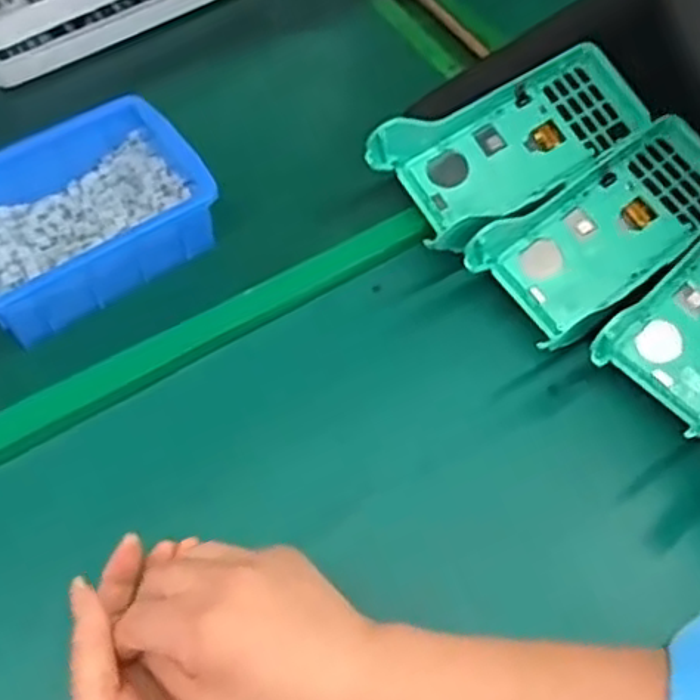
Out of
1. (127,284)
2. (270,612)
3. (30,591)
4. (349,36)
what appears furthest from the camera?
(349,36)

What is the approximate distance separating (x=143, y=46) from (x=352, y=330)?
27.9 centimetres

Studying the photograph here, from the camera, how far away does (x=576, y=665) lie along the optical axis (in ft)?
1.120

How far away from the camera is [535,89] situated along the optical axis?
0.546m

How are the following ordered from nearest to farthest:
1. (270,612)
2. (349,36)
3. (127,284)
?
(270,612)
(127,284)
(349,36)

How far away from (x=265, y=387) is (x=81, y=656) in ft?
0.722

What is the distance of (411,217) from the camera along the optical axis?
1.763 feet

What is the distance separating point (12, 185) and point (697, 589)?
1.584ft

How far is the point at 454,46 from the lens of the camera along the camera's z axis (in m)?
0.646

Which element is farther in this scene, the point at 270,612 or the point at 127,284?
the point at 127,284

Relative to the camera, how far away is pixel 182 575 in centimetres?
36.3

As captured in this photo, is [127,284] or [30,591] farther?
[127,284]

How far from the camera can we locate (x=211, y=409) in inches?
20.70

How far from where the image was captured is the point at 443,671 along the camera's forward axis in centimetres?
34.9

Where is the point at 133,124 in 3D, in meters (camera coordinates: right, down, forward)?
(-0.133, -0.139, 0.536)

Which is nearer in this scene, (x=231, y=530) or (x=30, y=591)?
(x=30, y=591)

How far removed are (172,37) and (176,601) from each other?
45.9cm

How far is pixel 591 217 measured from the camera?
1.720 feet

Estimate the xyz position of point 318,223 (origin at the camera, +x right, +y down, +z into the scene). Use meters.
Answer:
(-0.027, -0.108, 0.731)

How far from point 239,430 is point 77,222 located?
15.8 centimetres

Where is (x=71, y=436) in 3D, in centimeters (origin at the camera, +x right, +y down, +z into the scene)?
(-15.9, 5.0, 48.3)

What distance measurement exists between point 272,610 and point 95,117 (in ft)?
1.093

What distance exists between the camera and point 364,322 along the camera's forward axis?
1.794 feet
